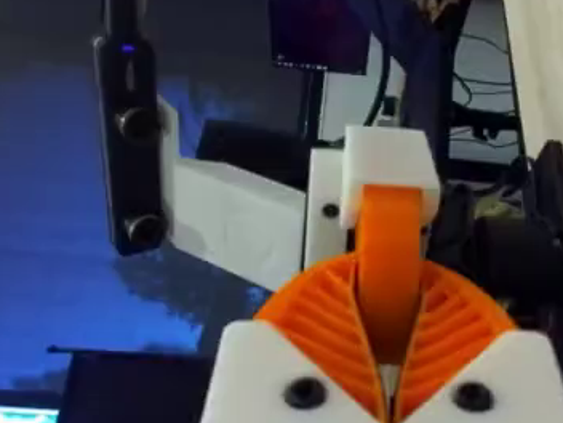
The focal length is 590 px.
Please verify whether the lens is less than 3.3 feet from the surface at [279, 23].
no
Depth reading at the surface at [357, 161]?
0.7 feet
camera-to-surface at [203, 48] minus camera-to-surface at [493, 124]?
5.9 feet
